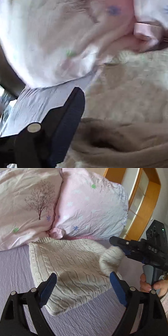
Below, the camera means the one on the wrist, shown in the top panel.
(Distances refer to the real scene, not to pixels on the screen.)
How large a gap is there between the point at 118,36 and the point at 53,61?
17.0 cm

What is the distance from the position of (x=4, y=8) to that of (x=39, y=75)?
20.5 cm

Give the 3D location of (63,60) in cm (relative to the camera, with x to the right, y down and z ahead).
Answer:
(-4.5, -5.0, 40.6)

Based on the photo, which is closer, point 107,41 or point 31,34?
point 107,41

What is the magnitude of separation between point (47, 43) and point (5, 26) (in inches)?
6.93

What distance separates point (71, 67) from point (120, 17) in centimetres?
16.3

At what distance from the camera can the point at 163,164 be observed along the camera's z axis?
0.126 m

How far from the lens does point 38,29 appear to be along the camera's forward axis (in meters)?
0.384

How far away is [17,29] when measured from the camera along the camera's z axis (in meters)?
0.428

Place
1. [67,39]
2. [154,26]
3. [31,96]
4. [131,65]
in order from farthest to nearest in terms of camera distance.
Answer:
[31,96]
[67,39]
[131,65]
[154,26]

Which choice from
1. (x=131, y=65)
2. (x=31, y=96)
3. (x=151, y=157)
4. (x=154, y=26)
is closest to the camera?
(x=151, y=157)

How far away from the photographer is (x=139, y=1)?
0.774 ft

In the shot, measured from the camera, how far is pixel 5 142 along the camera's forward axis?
0.090 metres

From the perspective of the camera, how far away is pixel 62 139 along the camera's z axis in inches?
3.66

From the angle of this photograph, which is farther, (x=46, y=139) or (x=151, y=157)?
(x=151, y=157)

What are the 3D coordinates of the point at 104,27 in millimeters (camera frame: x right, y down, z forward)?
(35, -100, 321)

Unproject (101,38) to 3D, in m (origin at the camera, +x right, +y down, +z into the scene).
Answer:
(0.031, -0.083, 0.334)

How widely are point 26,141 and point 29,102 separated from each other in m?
0.586

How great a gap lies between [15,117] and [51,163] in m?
0.646

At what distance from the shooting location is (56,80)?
1.586 feet

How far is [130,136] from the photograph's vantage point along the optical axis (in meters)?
0.144

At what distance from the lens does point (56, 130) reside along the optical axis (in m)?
0.090

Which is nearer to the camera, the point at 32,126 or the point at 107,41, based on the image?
the point at 32,126
